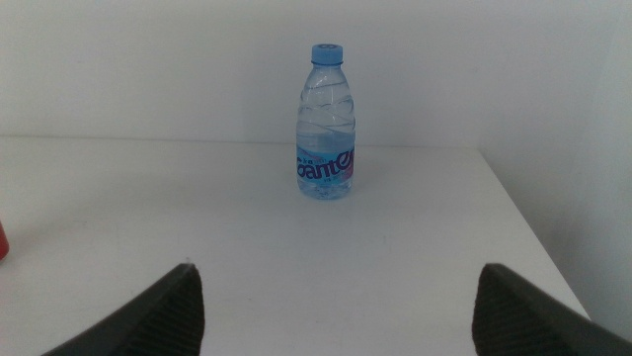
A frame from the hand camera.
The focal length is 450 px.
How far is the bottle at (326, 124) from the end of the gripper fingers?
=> 36.9cm in a straight line.
